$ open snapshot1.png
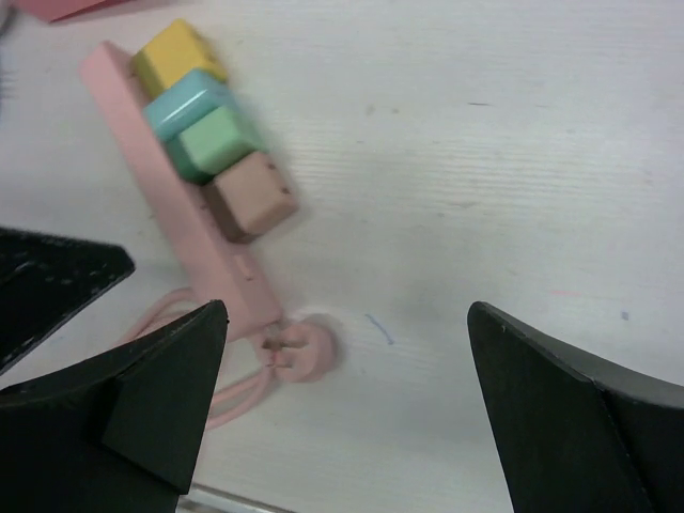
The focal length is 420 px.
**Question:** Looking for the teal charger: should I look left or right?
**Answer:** left

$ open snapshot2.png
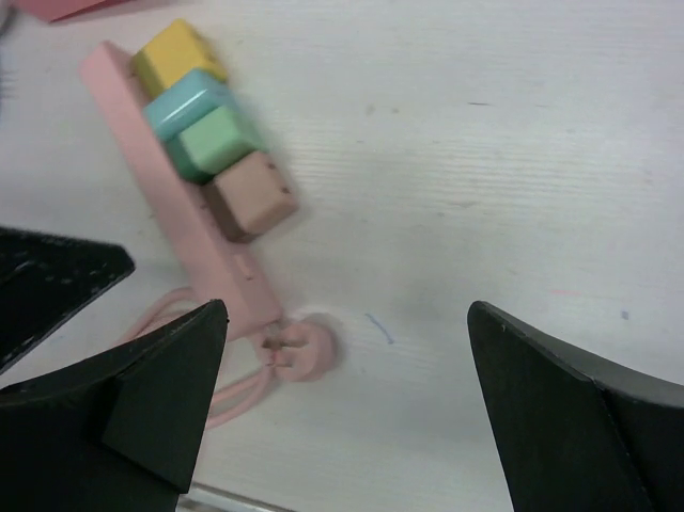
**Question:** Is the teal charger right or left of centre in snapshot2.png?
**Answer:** left

